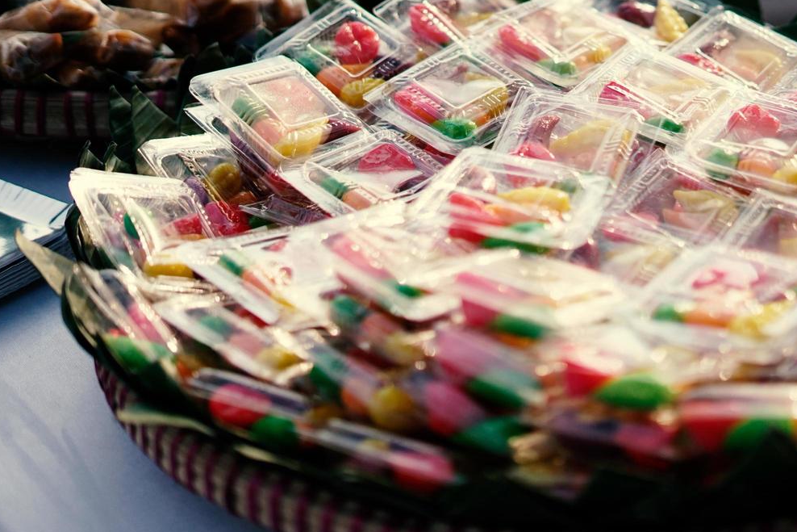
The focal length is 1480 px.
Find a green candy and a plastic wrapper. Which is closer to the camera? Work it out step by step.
Green candy: pixel (492, 435), depth ≈ 61.0 cm
Plastic wrapper: pixel (513, 201), depth ≈ 71.3 cm
Depths: 61.0 < 71.3
Closer: green candy
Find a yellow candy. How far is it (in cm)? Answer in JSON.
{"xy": [539, 198], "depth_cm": 71.0}
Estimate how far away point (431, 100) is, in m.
0.825
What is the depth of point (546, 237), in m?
0.683
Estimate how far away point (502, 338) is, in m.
0.631
